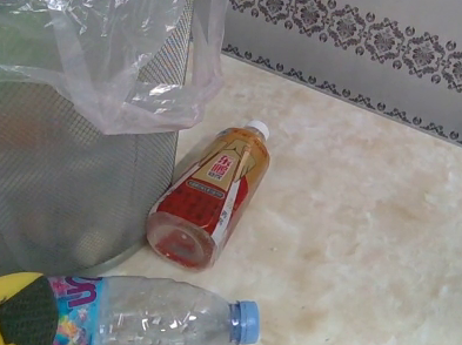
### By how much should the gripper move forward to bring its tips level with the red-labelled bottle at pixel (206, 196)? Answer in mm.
About 268 mm.

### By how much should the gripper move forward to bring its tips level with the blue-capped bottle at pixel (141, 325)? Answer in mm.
About 158 mm.

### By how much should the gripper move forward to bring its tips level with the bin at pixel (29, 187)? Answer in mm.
About 183 mm.

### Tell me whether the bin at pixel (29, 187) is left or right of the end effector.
My answer: left.

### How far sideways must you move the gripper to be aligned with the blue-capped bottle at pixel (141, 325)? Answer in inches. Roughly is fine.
My estimate is 4 in left.

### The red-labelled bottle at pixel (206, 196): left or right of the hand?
It's left for the red-labelled bottle at pixel (206, 196).

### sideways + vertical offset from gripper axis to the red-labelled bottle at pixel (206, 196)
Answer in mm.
The gripper should go 67 mm left and 156 mm down.

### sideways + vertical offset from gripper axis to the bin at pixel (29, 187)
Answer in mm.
The sideways and vertical offset from the gripper's axis to the bin at pixel (29, 187) is 165 mm left and 92 mm down.

